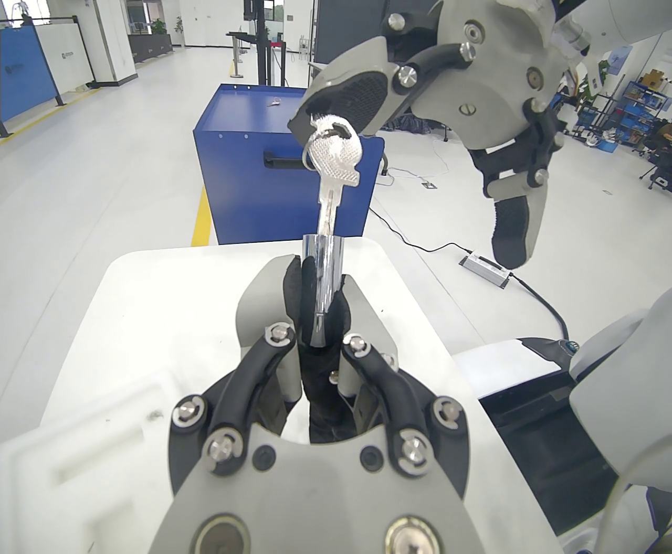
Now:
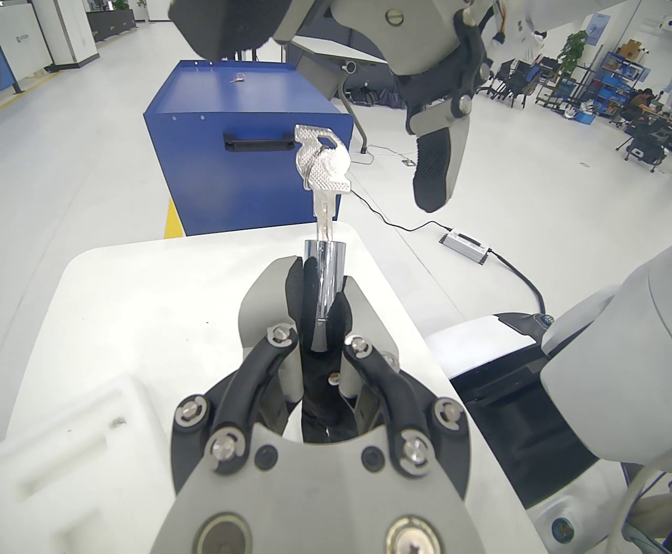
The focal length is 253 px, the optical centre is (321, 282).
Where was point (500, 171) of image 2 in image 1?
hidden
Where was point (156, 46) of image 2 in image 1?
[191, 70]
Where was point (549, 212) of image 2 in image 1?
[572, 239]
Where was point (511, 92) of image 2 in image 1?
hidden
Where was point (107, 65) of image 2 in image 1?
[145, 84]
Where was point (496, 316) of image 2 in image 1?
[520, 340]
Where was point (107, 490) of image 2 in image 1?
[141, 482]
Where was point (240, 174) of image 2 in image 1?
[275, 189]
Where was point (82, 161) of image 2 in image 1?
[118, 172]
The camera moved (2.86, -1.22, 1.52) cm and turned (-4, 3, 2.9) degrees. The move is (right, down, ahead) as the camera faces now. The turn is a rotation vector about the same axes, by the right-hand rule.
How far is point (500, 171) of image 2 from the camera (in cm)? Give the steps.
Match in image 1: hidden, so can't triangulate
Depth by eye ≈ 249.3 cm
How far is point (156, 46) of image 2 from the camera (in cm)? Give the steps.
Match in image 1: (191, 70)
Lens distortion: too large to triangulate
Depth by eye ≈ 442.9 cm
